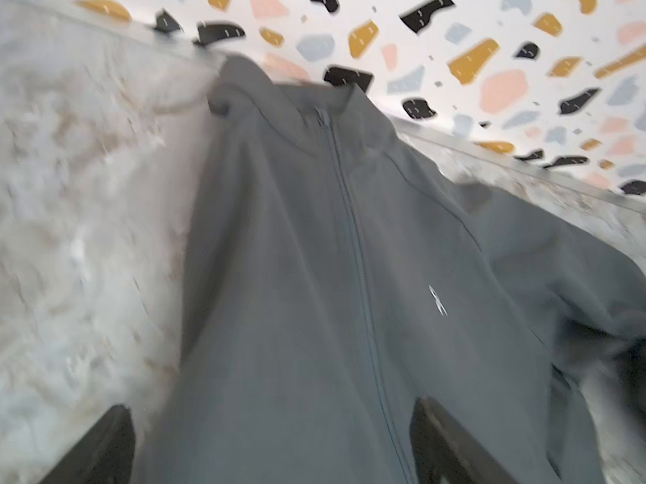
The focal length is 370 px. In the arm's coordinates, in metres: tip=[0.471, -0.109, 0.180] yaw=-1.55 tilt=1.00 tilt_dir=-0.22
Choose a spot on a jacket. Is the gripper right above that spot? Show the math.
Jacket: at (380, 287)
Where the gripper would land: (172, 427)
Error right in the image ≈ 0.135 m
Error up in the image ≈ 0.085 m
Image right, in the arm's axes = (cos(yaw), sin(yaw)) = (cos(-1.55), sin(-1.55)) = (0.021, -1.000)
Image up, in the arm's axes = (-sin(yaw), cos(yaw)) = (1.000, 0.021)
Move = error right · image right + error up · image up = 0.135 · (0.021, -1.000) + 0.085 · (1.000, 0.021) = (0.088, -0.133) m
Goal = tip + move = (0.471, -0.109) + (0.088, -0.133) = (0.559, -0.242) m
Distance to move = √(0.088² + (-0.133)²) = 0.159 m
Lined up (within 0.02 m)? 0.159 ≥ 0.02, so no
